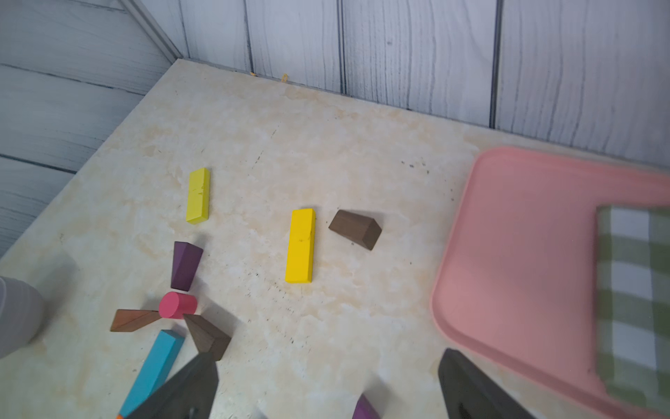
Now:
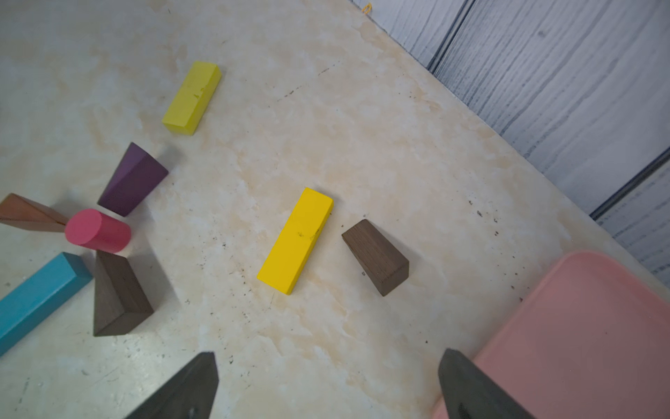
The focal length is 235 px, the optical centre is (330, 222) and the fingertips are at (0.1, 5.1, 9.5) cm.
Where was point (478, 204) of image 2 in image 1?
[408, 160]
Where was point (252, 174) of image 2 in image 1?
[256, 222]
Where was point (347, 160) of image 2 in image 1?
[312, 180]
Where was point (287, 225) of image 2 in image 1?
[290, 240]
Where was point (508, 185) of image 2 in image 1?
[423, 138]
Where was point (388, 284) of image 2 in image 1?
[370, 240]
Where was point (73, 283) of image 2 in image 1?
[175, 345]
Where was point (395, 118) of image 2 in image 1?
[331, 137]
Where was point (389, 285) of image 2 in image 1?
[371, 241]
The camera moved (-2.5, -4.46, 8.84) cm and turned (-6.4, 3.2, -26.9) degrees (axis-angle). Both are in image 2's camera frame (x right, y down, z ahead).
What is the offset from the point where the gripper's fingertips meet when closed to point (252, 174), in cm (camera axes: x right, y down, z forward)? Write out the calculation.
In image 1: (256, 222)
Lens distortion: small, but non-square pixels can throw off triangulation
Depth by eye ≈ 25.1 cm
Right of the camera ≈ -8.3 cm
Down from the camera ≈ -4.8 cm
Offset = (right, down, depth) − fingertips = (-8.3, -4.8, 25.1) − (0.1, 5.1, 9.5) = (-8.4, -9.9, 15.6) cm
Between the fingers? no
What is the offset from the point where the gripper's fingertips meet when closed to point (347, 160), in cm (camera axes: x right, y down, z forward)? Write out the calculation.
In image 1: (312, 180)
Lens distortion: small
Corrected for the turn = (312, 180) rotated by (6.4, -3.2, 26.9) degrees = (326, 146)
Disparity in x = 326 − 347 = -21 px
Pixels from centre = 326 − 330 = -4 px
Depth = (focal length × move right − pixels from centre × move ahead) / disparity = (235 × (-2.5) − (-4) × 8.84) / (-21) = (-587.5 − (-35.36)) / (-21) = -552.14 / (-21) = 26.3 cm
Right of the camera ≈ 1.9 cm
Down from the camera ≈ -6.4 cm
Offset = (right, down, depth) − fingertips = (1.9, -6.4, 26.3) − (0.1, 5.1, 9.5) = (1.8, -11.5, 16.8) cm
Between the fingers? no
